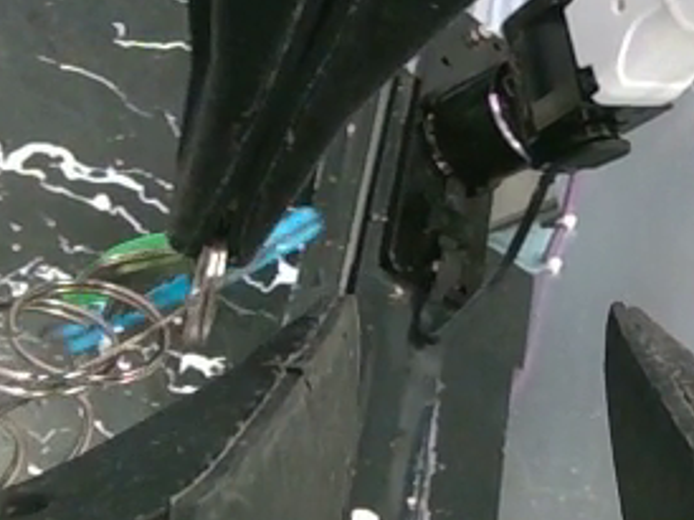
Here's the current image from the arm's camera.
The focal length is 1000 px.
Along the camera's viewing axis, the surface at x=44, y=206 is 16.8 in out.
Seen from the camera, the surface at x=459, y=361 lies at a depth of 21.8 in.
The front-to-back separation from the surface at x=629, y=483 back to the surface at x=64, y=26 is 13.4 in.
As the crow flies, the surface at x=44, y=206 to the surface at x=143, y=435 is 13.7 in.
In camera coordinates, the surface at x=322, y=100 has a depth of 5.1 in.
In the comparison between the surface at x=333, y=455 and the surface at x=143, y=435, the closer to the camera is the surface at x=143, y=435.
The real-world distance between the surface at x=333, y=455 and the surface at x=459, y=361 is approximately 17.1 in.
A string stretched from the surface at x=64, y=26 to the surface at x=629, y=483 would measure 15.6 in.
